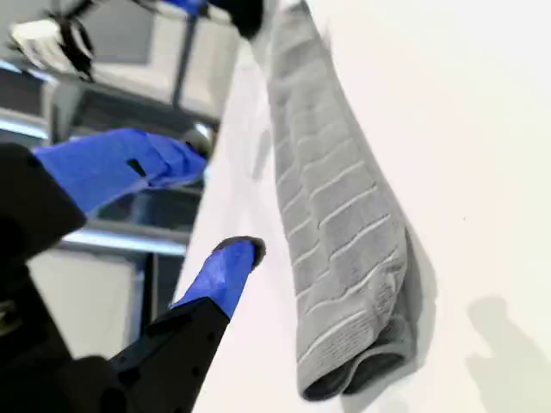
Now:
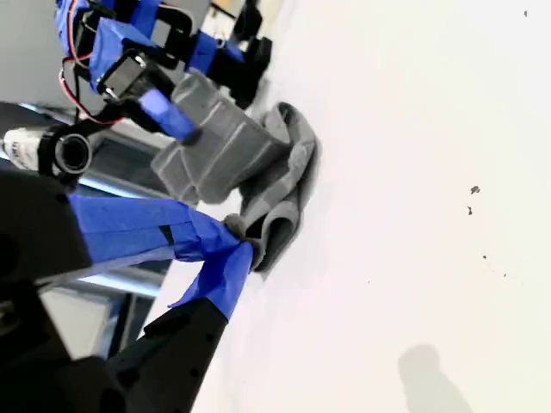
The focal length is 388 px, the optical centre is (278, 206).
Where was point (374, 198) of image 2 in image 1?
[454, 128]
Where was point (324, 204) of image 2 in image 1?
[385, 141]
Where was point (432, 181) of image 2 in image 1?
[533, 103]
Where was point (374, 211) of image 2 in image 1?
[457, 142]
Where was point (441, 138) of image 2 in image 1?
[539, 54]
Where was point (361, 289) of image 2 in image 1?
[451, 225]
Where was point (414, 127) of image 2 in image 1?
[499, 45]
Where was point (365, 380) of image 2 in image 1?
[469, 315]
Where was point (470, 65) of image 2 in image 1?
out of view
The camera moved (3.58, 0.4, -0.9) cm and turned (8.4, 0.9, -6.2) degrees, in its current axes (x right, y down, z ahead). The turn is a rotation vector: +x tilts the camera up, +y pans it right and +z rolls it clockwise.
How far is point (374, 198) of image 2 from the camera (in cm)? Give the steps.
Same point in image 1: (454, 128)
Lens distortion: small
Corrected for the turn = (454, 128) rotated by (-8.4, -0.9, 6.2) degrees = (448, 205)
Parallax in x = 448 − 374 = 74 px
Pixels from centre = 448 − 278 = 170 px
Depth = (focal length × move right − pixels from centre × move ahead) / parallax = (388 × 3.58 − 170 × (-0.9)) / 74 = (1389.04 − (-153)) / 74 = 1542.04 / 74 = 20.8 cm
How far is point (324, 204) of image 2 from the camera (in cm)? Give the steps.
Same point in image 1: (385, 141)
Lens distortion: small
Corrected for the turn = (385, 141) rotated by (-8.4, -0.9, 6.2) degrees = (381, 210)
Parallax in x = 381 − 324 = 57 px
Pixels from centre = 381 − 278 = 103 px
Depth = (focal length × move right − pixels from centre × move ahead) / parallax = (388 × 3.58 − 103 × (-0.9)) / 57 = (1389.04 − (-92.7)) / 57 = 1481.74 / 57 = 26.0 cm
